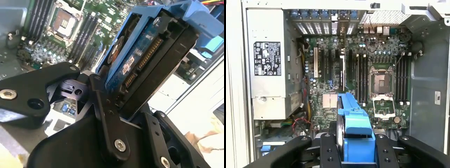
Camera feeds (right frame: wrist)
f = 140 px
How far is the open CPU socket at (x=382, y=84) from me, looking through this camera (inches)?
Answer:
16.4
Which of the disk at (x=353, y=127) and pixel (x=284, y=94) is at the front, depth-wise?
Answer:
disk at (x=353, y=127)
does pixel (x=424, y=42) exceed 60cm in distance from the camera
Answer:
no
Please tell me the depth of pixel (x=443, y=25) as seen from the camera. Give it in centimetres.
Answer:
27.7
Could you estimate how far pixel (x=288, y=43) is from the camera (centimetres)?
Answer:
28.1
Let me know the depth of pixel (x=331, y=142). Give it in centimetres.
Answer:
10.1
